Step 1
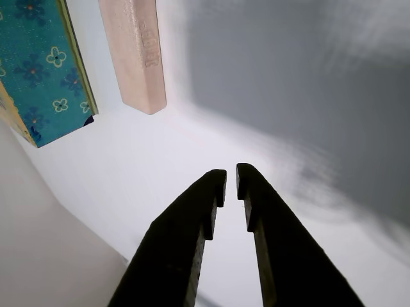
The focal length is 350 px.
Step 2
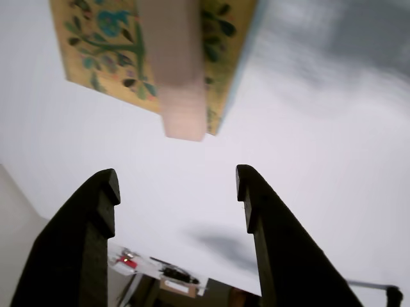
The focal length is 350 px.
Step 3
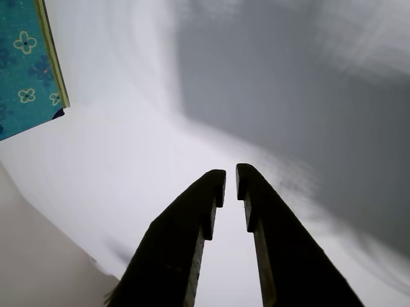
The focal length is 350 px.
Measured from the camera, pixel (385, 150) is one hundred twenty-three millimetres away.
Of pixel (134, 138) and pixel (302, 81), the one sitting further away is pixel (134, 138).
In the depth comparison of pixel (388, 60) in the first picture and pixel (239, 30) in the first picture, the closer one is pixel (388, 60) in the first picture.
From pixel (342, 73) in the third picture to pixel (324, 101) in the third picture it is fifteen millimetres.
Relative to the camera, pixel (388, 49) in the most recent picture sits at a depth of one hundred four millimetres.
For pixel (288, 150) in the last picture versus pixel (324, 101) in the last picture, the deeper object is pixel (288, 150) in the last picture.
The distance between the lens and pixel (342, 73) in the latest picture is one hundred nineteen millimetres.
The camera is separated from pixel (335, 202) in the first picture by one hundred sixty millimetres.
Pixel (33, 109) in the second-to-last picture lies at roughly three hundred seventy-two millimetres from the camera.
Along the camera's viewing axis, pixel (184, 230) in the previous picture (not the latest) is four hundred nineteen millimetres out.
